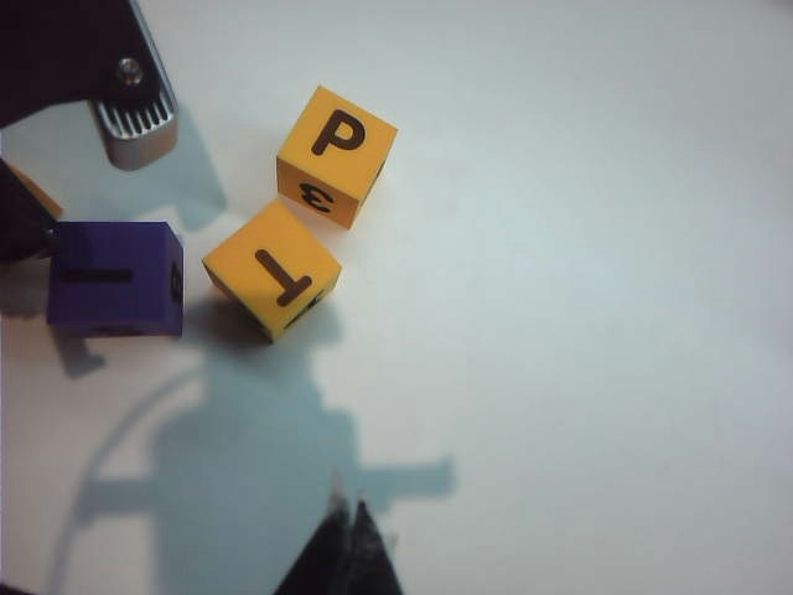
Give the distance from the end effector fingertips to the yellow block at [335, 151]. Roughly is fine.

About 242 mm.

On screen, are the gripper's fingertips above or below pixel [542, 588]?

Above.

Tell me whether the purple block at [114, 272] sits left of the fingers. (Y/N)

Y.

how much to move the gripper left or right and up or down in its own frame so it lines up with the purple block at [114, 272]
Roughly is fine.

Left by 133 mm, then down by 50 mm.

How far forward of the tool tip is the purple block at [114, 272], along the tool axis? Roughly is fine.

About 172 mm.

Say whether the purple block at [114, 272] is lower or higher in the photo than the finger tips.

Higher.

